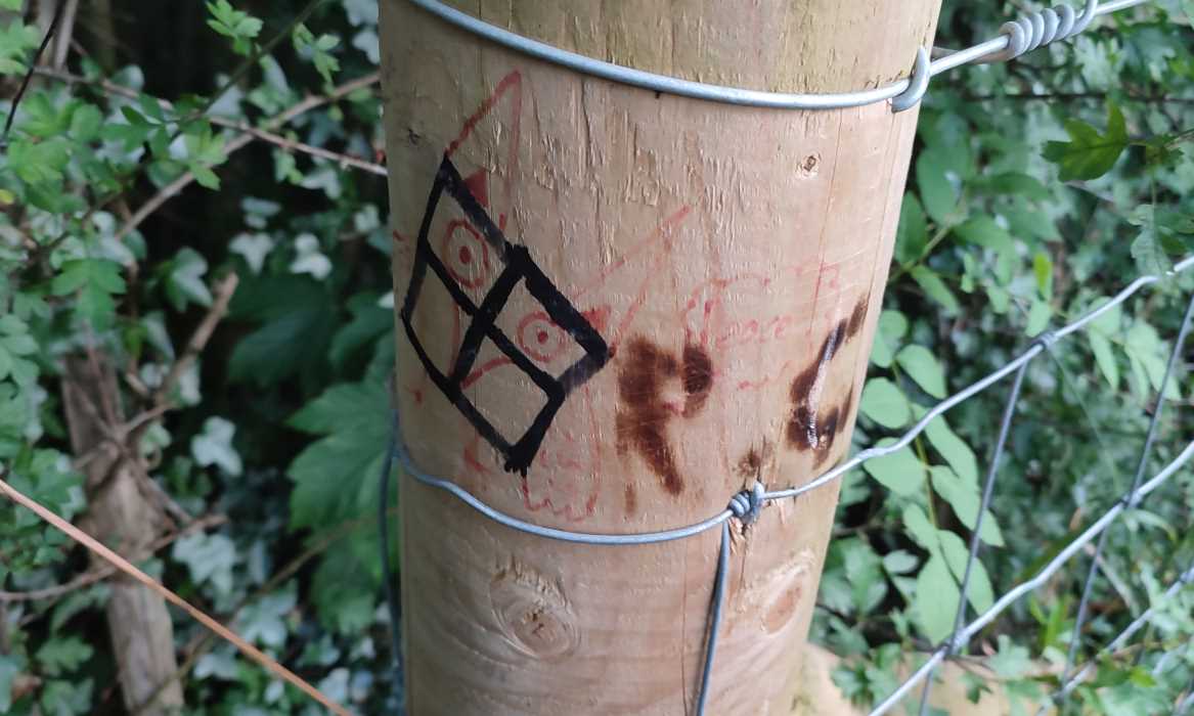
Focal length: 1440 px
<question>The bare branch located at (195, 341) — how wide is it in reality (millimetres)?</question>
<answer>7 mm</answer>
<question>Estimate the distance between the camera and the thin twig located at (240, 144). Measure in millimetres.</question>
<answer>570 mm</answer>
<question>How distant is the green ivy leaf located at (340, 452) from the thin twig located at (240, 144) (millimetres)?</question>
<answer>128 mm</answer>
